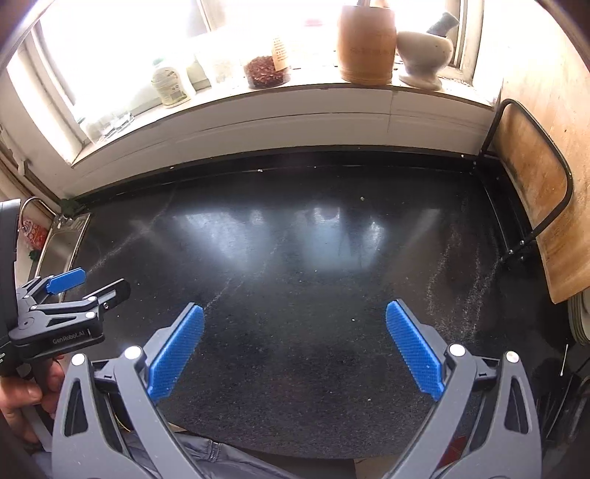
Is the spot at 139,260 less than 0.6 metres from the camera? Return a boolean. True
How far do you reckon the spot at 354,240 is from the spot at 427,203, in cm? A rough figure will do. 17 centimetres
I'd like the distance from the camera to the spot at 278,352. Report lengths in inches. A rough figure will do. 12 inches
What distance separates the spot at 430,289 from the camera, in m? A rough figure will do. 0.30 metres
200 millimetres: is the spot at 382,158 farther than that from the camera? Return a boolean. True
